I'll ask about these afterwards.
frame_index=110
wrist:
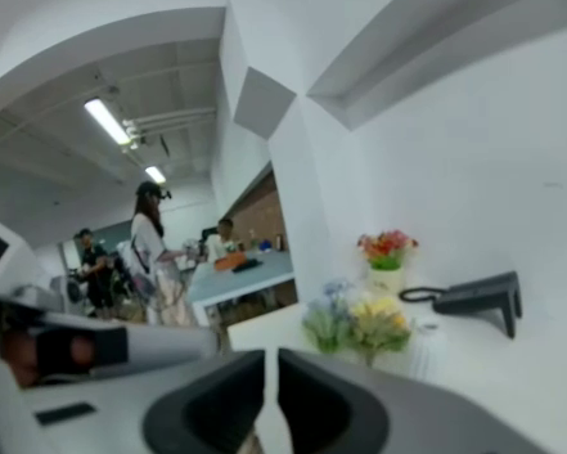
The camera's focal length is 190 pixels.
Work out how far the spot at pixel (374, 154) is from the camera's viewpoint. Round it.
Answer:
It's roughly 2 feet from the lens.
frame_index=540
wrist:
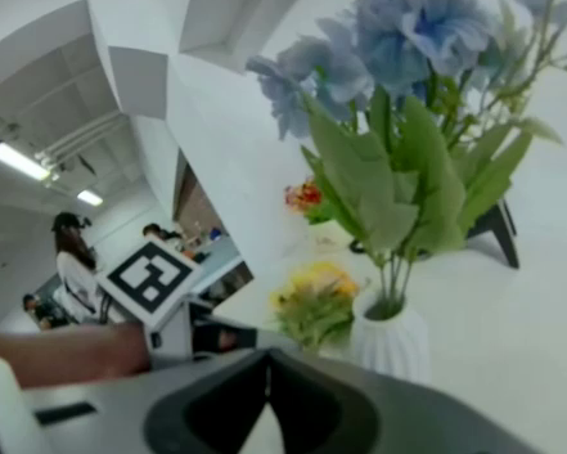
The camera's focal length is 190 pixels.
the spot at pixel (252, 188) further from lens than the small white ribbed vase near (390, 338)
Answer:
Yes
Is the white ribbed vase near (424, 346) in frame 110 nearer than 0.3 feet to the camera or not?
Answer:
No
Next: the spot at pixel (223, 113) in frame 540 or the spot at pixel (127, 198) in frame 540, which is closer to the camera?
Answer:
The spot at pixel (223, 113) in frame 540 is nearer.
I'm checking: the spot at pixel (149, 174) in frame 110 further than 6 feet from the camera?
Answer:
Yes
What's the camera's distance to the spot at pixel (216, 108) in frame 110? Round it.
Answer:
Depth: 9 feet.
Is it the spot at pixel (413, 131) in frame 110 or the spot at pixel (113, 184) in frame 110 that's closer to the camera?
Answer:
Going with the spot at pixel (413, 131) in frame 110.
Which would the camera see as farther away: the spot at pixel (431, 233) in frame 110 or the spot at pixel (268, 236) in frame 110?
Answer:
The spot at pixel (268, 236) in frame 110 is the more distant one.
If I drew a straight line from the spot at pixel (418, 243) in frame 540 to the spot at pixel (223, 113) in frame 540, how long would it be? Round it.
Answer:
It's about 2 feet.
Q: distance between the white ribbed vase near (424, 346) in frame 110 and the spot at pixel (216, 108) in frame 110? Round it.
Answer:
Just about 11 feet.
